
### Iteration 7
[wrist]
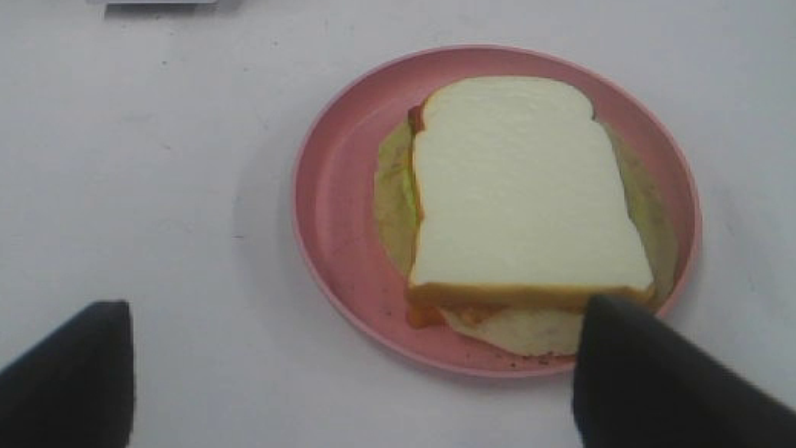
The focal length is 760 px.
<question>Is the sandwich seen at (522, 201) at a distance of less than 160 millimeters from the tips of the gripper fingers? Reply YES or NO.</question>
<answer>NO</answer>
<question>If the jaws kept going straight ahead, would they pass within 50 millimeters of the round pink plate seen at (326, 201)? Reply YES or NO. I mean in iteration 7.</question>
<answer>NO</answer>

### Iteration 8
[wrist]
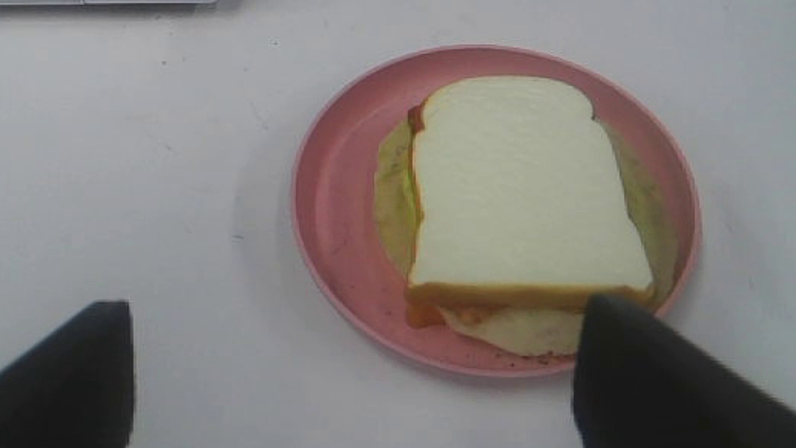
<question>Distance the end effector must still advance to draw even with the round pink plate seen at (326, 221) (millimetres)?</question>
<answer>276</answer>
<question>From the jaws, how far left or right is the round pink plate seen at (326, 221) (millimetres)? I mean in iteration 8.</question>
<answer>10 to the left</answer>
